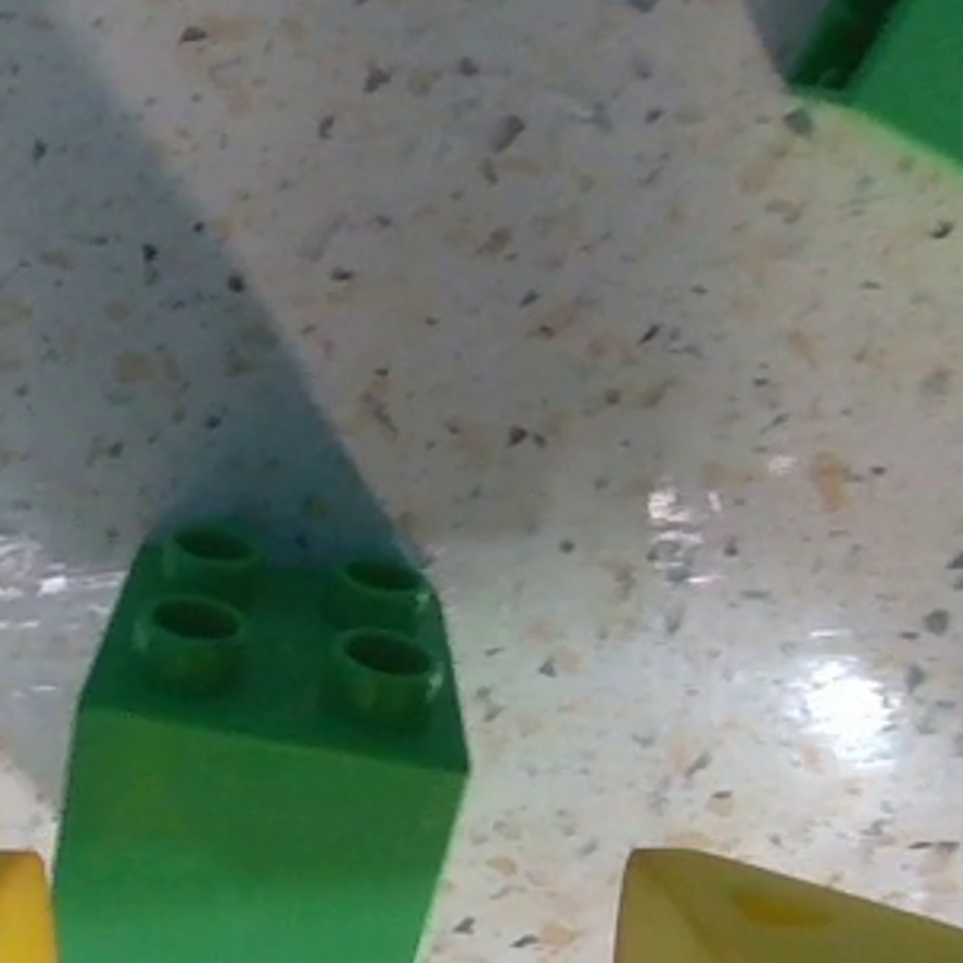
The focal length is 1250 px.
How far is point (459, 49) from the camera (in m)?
0.109
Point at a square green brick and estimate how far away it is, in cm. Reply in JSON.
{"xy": [259, 856], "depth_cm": 10.0}
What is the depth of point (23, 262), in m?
0.117
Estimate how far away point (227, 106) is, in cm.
11.1
